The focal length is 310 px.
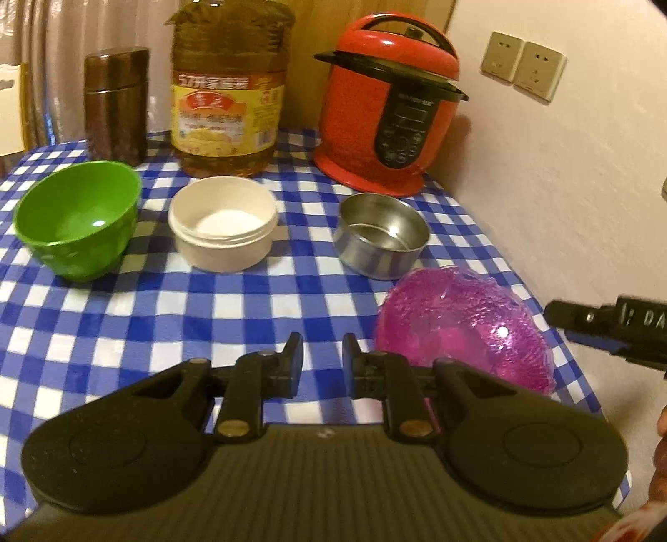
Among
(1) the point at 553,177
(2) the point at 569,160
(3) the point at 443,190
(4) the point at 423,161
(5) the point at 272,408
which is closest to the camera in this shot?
(5) the point at 272,408

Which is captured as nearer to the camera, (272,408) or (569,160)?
(272,408)

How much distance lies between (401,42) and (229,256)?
1.186ft

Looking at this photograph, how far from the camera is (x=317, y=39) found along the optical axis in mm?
471

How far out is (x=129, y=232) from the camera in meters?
0.27

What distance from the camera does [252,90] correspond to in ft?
1.15

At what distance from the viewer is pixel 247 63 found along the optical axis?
323 mm

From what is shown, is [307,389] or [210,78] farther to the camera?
[210,78]

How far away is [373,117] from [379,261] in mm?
213

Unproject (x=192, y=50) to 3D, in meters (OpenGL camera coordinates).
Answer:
(-0.167, 0.268, -0.296)

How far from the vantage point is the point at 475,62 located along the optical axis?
17.76 inches

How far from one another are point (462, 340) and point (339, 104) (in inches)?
14.26

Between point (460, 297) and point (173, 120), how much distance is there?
445 mm

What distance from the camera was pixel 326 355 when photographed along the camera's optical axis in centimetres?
26.5

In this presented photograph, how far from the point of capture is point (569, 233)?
1.095 feet

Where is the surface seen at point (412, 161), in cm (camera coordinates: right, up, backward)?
(13.3, 15.4, -44.2)

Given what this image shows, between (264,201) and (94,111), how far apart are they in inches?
12.69

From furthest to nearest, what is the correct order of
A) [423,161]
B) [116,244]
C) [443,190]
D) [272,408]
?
1. [443,190]
2. [423,161]
3. [116,244]
4. [272,408]

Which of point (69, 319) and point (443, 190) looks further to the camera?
point (443, 190)

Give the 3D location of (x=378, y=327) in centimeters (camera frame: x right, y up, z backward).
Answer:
(4.2, -5.1, -24.3)

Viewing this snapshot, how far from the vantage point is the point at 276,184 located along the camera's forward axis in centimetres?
45.8

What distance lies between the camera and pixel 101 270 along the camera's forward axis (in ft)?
0.83

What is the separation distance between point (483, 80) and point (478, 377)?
573 mm
